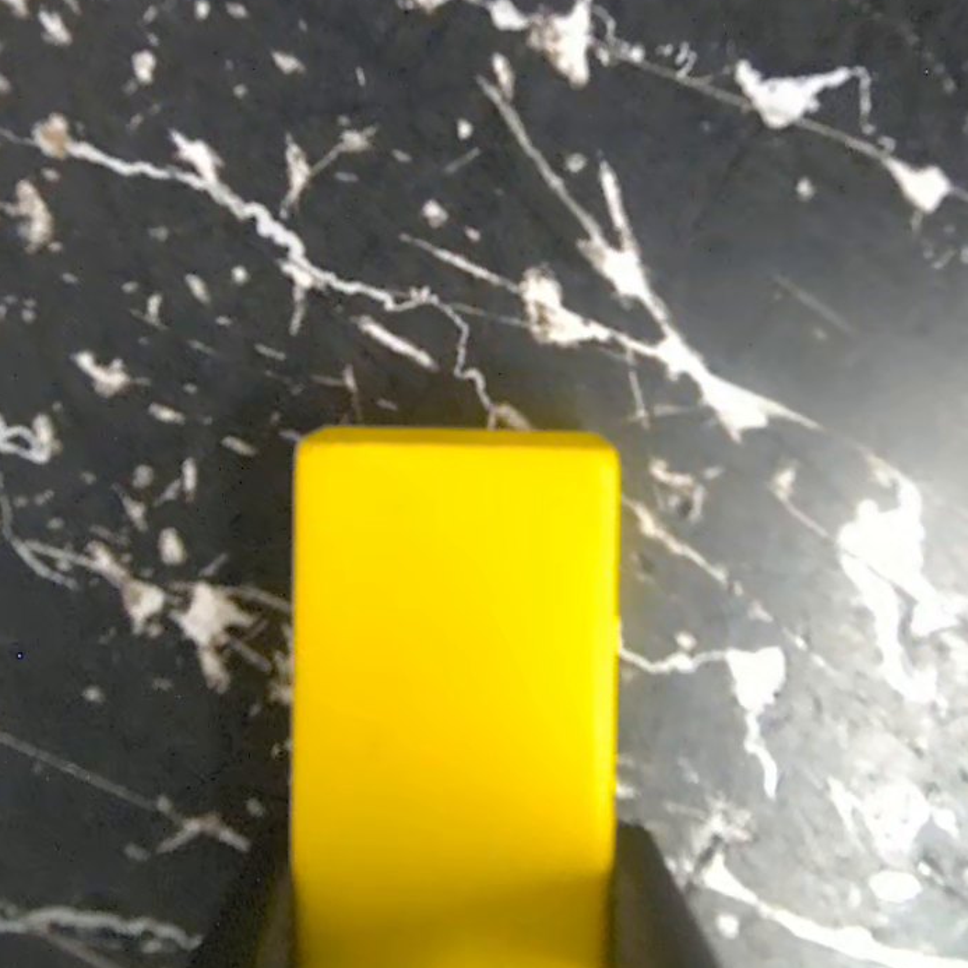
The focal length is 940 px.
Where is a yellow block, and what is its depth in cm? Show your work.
Pixel: (454, 535)
Opposite edges: (292, 818), (613, 822)
Apparent span = √((613 − 292)² + (822 − 818)²) = 321 px
True span ≈ 2.8 cm
Distance = focal length × true span ÷ apparent span = 940 × 2.8 ÷ 321 = 8.2 cm
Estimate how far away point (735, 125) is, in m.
0.099
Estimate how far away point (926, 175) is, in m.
0.099
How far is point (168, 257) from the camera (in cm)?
9.7
